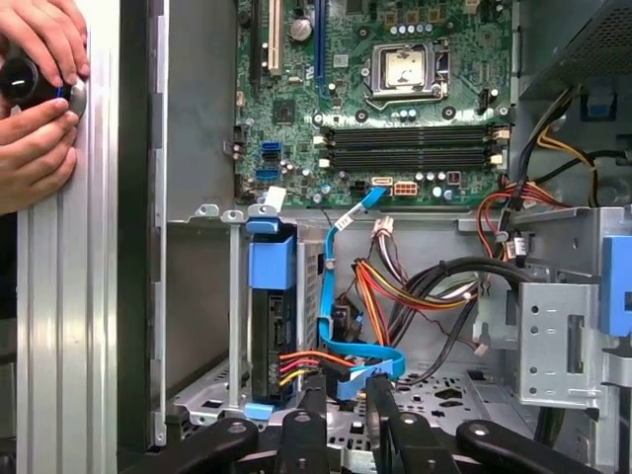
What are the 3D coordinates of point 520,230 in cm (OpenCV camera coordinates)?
(15.6, -0.9, 29.5)

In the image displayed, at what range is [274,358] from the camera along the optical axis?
0.219 m

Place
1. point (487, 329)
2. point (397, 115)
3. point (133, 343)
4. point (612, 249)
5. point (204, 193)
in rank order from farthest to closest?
point (397, 115)
point (204, 193)
point (487, 329)
point (133, 343)
point (612, 249)

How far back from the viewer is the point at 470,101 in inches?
13.24

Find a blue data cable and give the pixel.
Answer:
[348,379]

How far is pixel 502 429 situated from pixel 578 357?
0.373 ft

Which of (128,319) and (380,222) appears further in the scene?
(380,222)

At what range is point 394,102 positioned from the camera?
0.344 metres

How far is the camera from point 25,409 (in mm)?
449

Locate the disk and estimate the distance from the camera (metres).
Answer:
(269, 331), 0.229 metres

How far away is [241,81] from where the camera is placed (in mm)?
376

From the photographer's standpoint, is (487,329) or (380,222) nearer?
(487,329)

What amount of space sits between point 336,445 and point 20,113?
423mm

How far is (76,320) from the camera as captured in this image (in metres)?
0.434

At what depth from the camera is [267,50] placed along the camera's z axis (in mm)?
361

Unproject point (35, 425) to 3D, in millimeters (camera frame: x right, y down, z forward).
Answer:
(-324, 212, 446)

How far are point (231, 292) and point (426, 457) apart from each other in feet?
0.526

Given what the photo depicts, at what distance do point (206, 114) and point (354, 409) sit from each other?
25.9 centimetres

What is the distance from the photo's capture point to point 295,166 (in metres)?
0.366
